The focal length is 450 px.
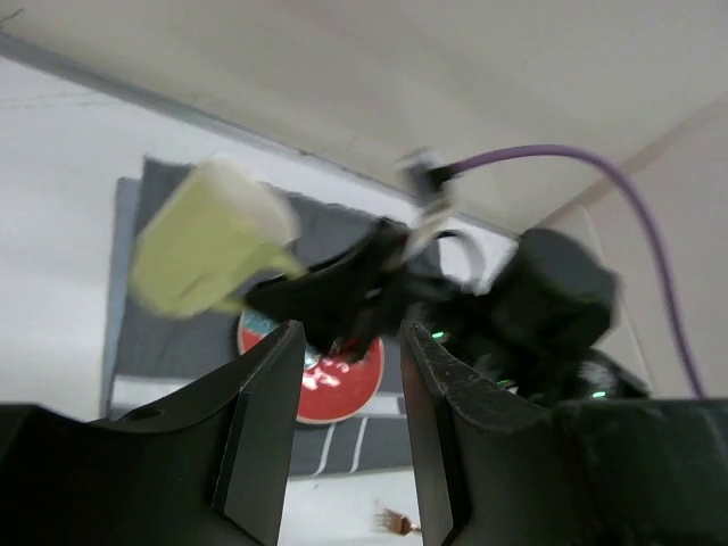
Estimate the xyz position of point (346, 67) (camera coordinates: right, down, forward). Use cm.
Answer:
(-3.1, -31.7, 66.2)

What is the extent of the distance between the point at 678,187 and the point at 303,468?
2.773ft

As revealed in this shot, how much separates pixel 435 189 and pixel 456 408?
9.59 inches

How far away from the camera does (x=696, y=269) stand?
0.794m

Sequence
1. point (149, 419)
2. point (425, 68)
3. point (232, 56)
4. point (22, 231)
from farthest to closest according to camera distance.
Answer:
point (425, 68)
point (232, 56)
point (22, 231)
point (149, 419)

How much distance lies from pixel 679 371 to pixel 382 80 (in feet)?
2.365

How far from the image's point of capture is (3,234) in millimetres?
474

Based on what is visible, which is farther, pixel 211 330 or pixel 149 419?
pixel 211 330

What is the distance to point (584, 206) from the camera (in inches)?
39.84

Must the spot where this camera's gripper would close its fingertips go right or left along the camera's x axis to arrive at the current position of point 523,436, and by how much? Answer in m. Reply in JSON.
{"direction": "right", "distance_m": 0.021}

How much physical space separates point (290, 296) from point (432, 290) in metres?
0.105

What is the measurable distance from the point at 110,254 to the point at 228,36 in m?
0.332

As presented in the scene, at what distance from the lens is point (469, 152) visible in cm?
84.8

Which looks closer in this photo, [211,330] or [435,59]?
[211,330]

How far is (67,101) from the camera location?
0.579 meters

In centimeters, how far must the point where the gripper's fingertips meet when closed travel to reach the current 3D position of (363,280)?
16.1

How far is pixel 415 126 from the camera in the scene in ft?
2.545

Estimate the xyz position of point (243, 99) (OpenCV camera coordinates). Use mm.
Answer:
(-192, -281, 691)

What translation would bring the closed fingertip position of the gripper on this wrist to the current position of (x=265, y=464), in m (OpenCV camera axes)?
(-0.016, 0.023, -0.055)

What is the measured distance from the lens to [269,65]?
0.646 m

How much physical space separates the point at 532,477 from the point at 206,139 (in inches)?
28.68

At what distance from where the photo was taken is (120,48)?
0.600 metres

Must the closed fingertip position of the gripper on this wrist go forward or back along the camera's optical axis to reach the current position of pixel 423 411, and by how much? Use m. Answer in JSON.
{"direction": "back", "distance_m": 0.060}

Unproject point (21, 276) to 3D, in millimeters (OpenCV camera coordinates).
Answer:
(-366, -3, 465)

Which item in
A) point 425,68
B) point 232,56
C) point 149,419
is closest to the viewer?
point 149,419

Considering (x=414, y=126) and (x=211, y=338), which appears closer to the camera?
(x=211, y=338)

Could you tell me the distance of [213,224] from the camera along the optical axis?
0.301 m
